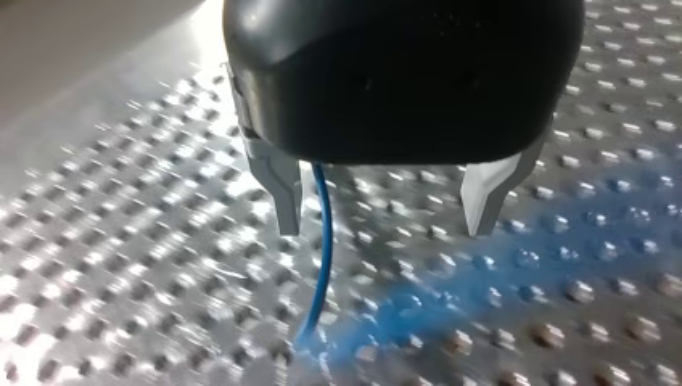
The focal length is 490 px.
1. The spot at [446, 261] or the spot at [132, 238]: which one is nearer the camera?
the spot at [446, 261]
2. Quick one: depth of the spot at [145, 61] (cm)?
around 29 cm
3. Which is nearer to us in this shot, the spot at [632, 29] or the spot at [513, 324]?
the spot at [513, 324]
4. the depth at the spot at [15, 246] (cm)?
around 21 cm
5. Is the spot at [36, 20] at less than 20 cm from the camera?
no
6. How far apart are the spot at [36, 20] and the spot at [145, 61] in real space, point to point (cm)?
around 12 cm
